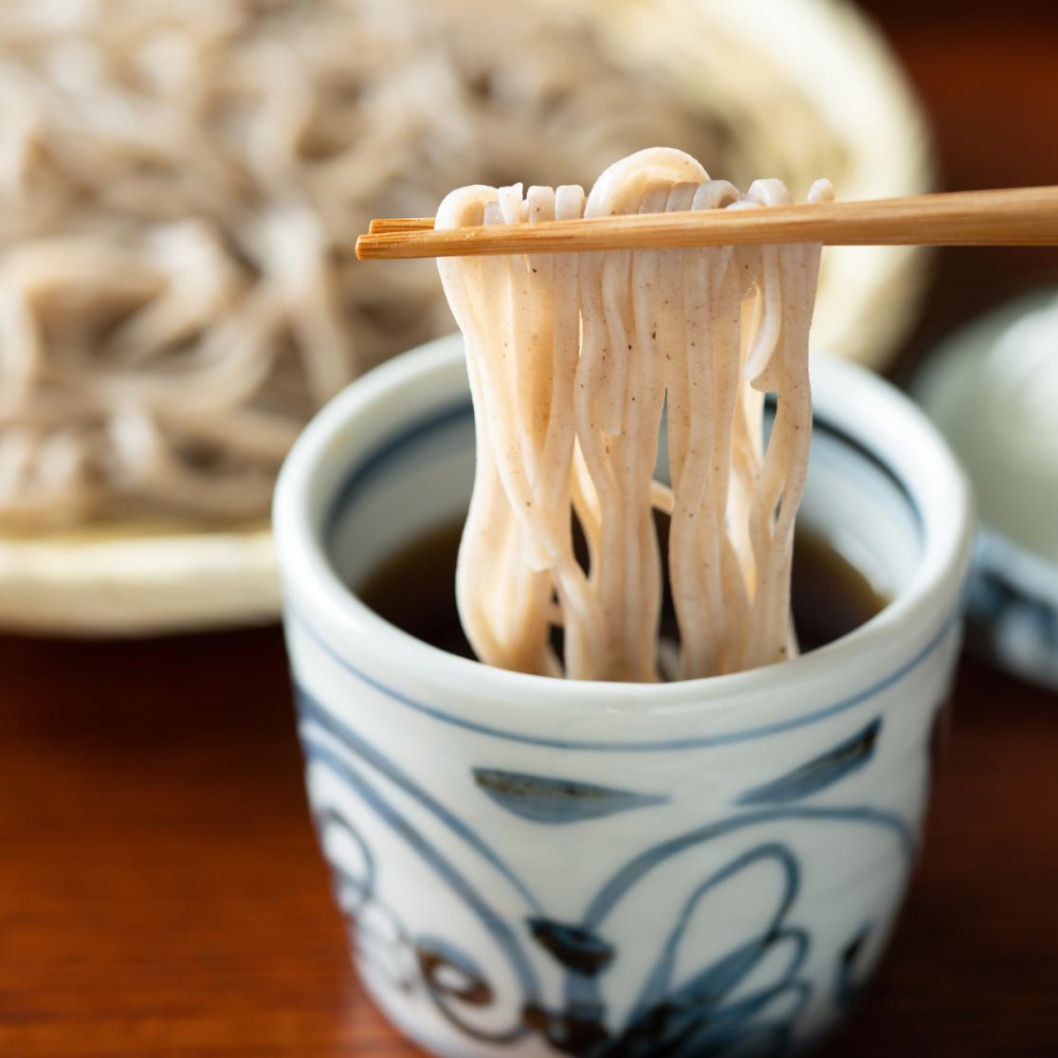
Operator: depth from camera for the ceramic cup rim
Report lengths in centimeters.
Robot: 24.6cm
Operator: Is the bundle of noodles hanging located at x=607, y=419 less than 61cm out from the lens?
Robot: yes
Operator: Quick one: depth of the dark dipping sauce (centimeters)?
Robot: 29.6cm
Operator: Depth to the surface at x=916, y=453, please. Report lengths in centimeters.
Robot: 27.8cm
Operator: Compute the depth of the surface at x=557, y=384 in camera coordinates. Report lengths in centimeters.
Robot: 25.6cm
